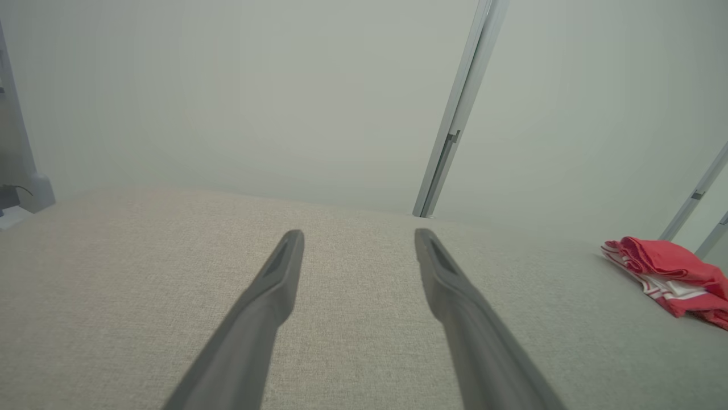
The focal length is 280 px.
In camera coordinates, point (497, 262) has a depth of 39.9cm.
For point (546, 157) versus point (394, 258), the deeper object is point (546, 157).
In the real scene, point (654, 24) and point (450, 72) are separated by 54.9cm, point to point.
From point (78, 137) to point (497, 262) it is 91.0cm.
Point (78, 137) sits 59.9cm from the camera.
Point (450, 72) lies at roughly 66.3cm from the camera.
Point (266, 182) appears at a camera distance of 72.2cm.
